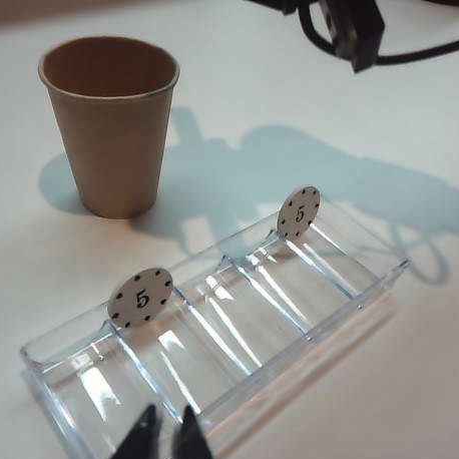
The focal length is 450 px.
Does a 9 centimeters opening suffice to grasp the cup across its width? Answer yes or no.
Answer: yes
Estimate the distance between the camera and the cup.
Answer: approximately 28.1 centimeters
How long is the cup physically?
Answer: approximately 10.3 centimeters
